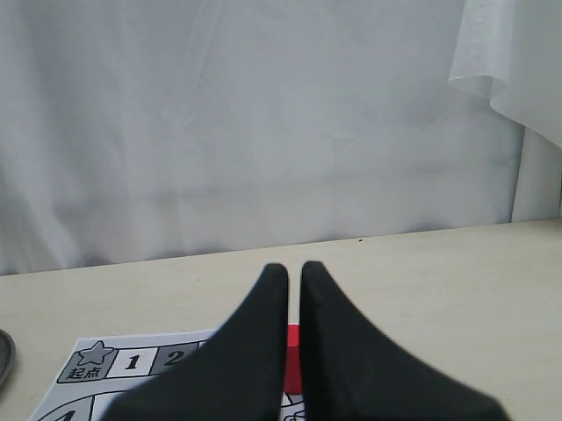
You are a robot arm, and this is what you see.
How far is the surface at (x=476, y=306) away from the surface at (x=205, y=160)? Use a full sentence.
In the real scene, the surface at (x=476, y=306) and the surface at (x=205, y=160) are separated by 43.2 centimeters, point to point.

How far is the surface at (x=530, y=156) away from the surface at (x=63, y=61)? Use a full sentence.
In the real scene, the surface at (x=530, y=156) and the surface at (x=63, y=61) are separated by 72.3 centimeters, point to point.

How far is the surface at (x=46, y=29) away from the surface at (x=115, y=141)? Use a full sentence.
In the real scene, the surface at (x=46, y=29) and the surface at (x=115, y=141) are separated by 17.2 centimeters, point to point.

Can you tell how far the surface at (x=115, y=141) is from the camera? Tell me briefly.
The surface at (x=115, y=141) sits 65.8 centimeters from the camera.

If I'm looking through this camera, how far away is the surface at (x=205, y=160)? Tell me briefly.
The surface at (x=205, y=160) is at a depth of 68.1 centimeters.

